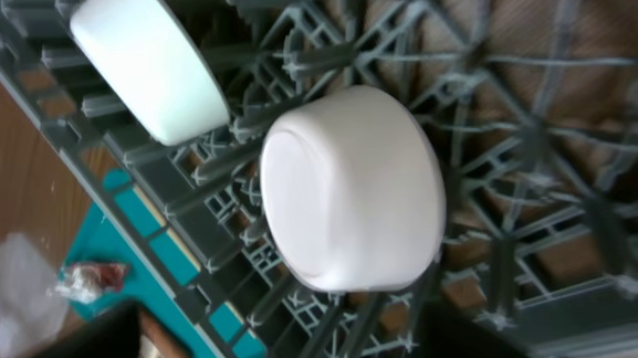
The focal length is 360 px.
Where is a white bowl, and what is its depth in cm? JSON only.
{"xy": [354, 197], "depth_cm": 16.5}
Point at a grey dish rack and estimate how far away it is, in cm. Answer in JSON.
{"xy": [336, 37], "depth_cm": 23.6}
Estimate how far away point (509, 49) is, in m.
0.196
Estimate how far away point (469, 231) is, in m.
0.242
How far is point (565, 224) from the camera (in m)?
0.213
